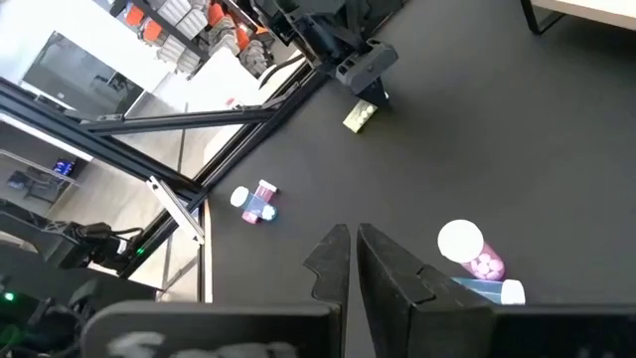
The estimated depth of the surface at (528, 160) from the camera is 0.25 m.
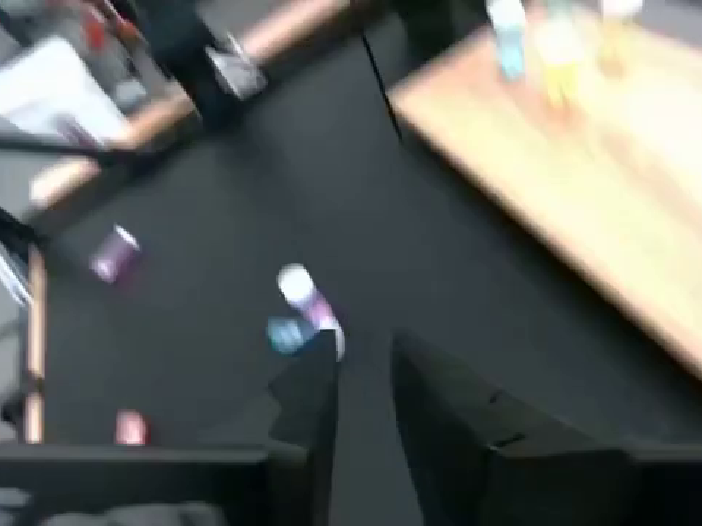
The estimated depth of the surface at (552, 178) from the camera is 0.38 m.
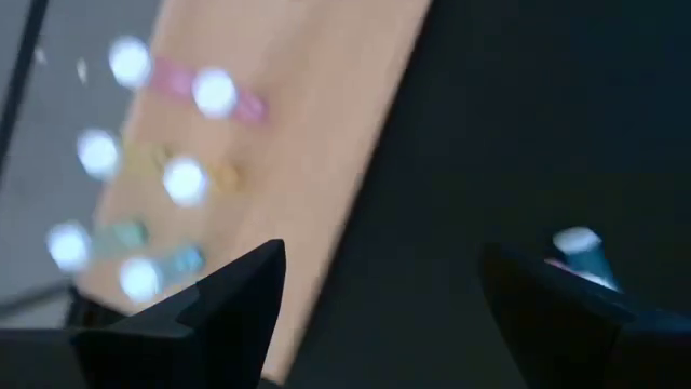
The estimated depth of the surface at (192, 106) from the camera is 0.28 m.
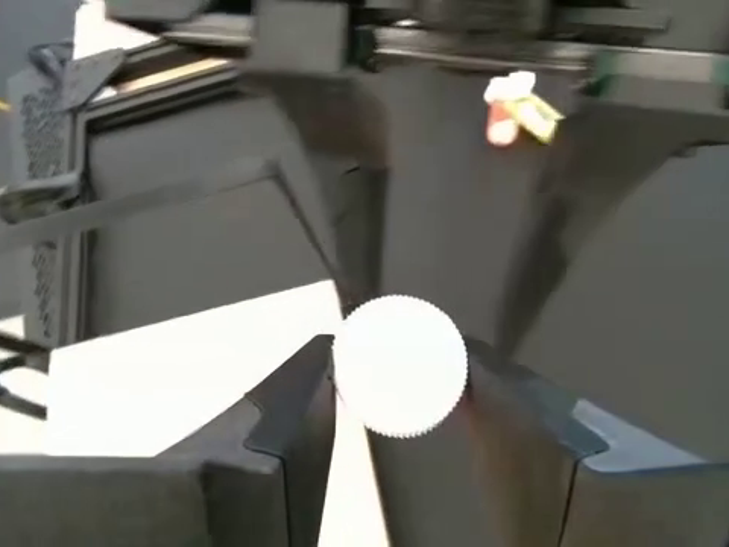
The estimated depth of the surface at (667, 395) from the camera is 0.31 m.
